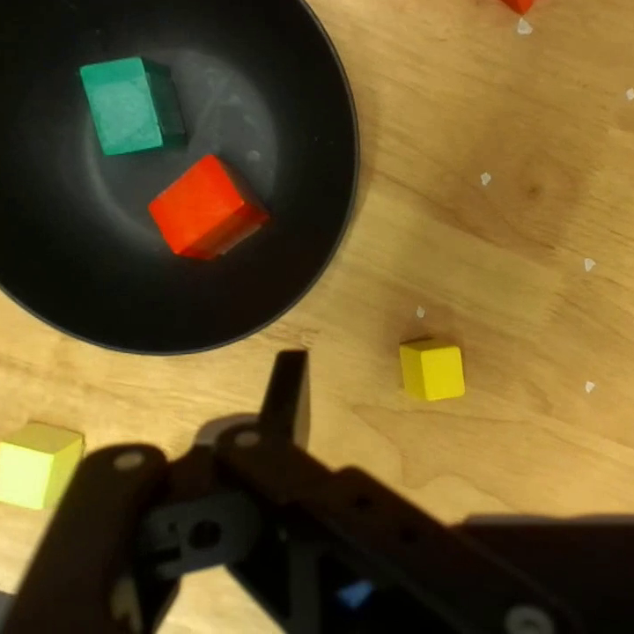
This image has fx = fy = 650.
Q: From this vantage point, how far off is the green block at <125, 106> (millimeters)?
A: Approximately 272 mm.
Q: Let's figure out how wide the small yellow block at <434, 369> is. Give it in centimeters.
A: Probably around 3.4 cm.
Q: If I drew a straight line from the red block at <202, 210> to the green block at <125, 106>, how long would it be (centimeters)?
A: Looks like 5.3 cm.
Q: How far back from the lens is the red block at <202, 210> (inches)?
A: It's 11.3 in away.
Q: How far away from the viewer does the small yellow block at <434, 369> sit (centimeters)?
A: 33.4 cm.
